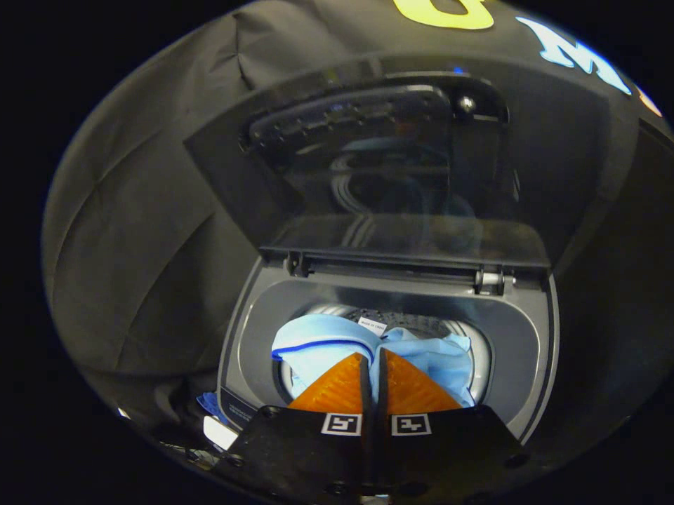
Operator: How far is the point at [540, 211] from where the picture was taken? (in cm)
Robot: About 12.1 cm.
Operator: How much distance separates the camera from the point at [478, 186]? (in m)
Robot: It's roughly 0.132 m from the lens.
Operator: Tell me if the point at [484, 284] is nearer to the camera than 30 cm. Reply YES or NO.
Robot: YES
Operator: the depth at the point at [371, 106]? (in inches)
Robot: Close to 4.5 in.
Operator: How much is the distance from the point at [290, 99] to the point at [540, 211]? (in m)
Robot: Approximately 0.207 m.
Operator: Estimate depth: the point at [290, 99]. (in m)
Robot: 0.125 m.
